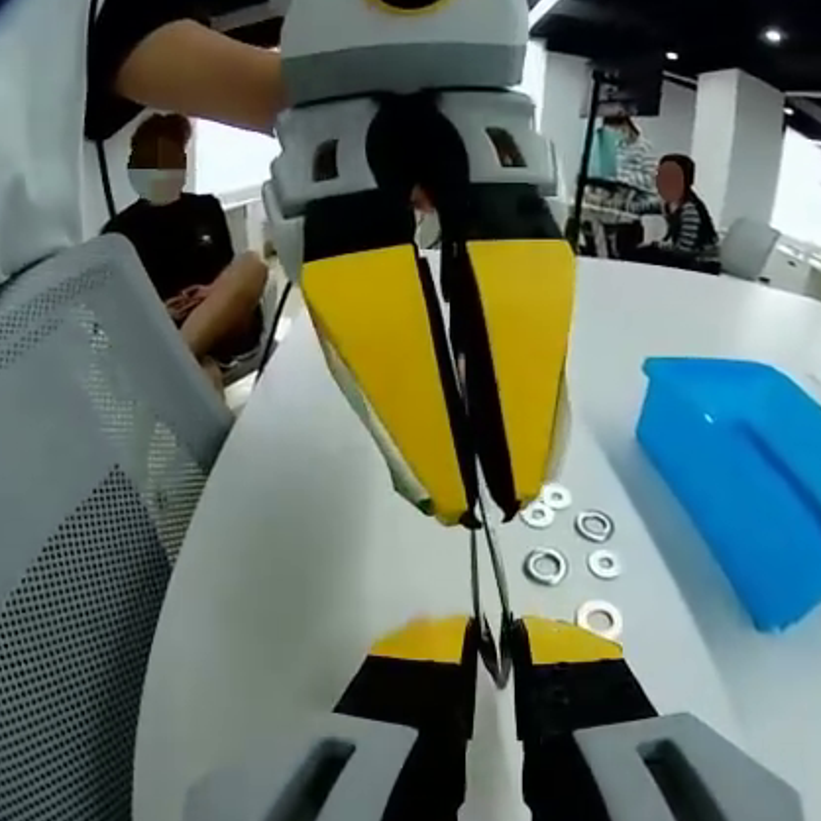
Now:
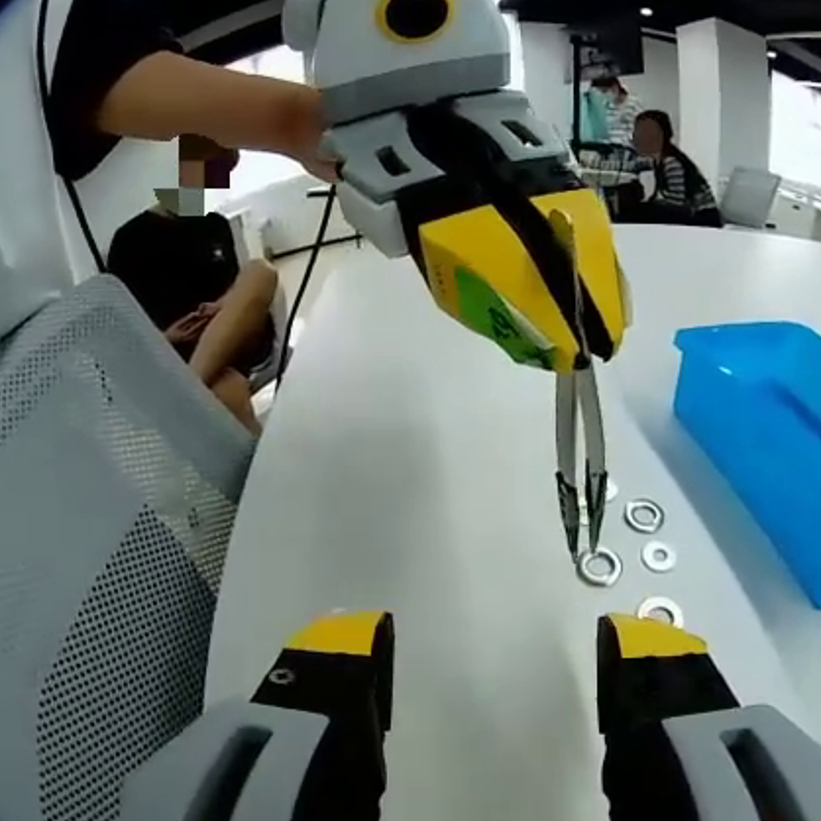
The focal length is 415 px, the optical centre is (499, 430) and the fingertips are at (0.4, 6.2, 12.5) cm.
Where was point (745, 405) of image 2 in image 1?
[707, 437]
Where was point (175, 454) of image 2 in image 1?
[154, 424]
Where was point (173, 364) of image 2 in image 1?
[168, 332]
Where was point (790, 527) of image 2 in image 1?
[737, 549]
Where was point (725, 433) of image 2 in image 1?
[682, 456]
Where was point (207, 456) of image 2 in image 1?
[186, 427]
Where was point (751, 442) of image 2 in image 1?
[705, 466]
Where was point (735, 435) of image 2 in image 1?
[691, 458]
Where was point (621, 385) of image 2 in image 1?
[586, 403]
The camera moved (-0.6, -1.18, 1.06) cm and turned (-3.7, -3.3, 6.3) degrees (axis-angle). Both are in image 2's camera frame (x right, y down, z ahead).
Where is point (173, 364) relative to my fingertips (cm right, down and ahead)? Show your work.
In image 1: (168, 332)
Lens distortion: large, but it has little effect on this depth
Corrected for the turn = (168, 332) rotated by (3.7, 3.3, -6.3) degrees = (191, 343)
Parallax in y = 343 − 364 = -21 px
Pixels from centre = 343 − 430 = -87 px
Depth = (focal length × move down − pixels from centre × move ahead) ÷ parallax = (415 × (-1.18) − (-87) × 1.06) ÷ (-21) = (-489.7 − (-92.22)) ÷ (-21) = -397.48 ÷ (-21) = 18.9 cm
Right of the camera ≈ -19.4 cm
Down from the camera ≈ -4.0 cm
From the fingertips = (right, down, depth) − fingertips = (-19.4, -4.0, 18.9) − (0.4, 6.2, 12.5) = (-19.8, -10.2, 6.4) cm
Between the fingers? no
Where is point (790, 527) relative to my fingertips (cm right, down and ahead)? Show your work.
In image 1: (737, 549)
Lens distortion: too large to triangulate
Estimated depth ≈ 14.8 cm
Right of the camera ≈ 13.0 cm
Down from the camera ≈ 4.3 cm
From the fingertips = (right, down, depth) − fingertips = (13.0, 4.3, 14.8) − (0.4, 6.2, 12.5) = (12.6, -1.9, 2.3) cm
Between the fingers? no
